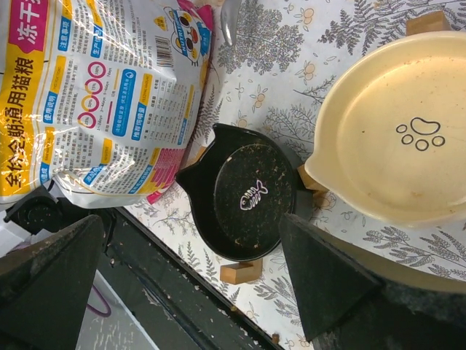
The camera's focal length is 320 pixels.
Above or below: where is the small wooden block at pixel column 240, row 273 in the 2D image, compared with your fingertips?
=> Below
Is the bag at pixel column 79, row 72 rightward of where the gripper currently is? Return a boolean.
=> False
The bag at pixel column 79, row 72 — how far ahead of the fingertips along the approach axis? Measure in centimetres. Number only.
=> 19.3
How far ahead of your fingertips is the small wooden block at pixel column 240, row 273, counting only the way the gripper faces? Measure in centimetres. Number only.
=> 4.7
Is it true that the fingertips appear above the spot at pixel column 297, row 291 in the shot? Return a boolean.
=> True
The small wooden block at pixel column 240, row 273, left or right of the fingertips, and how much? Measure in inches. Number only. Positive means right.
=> 1.9
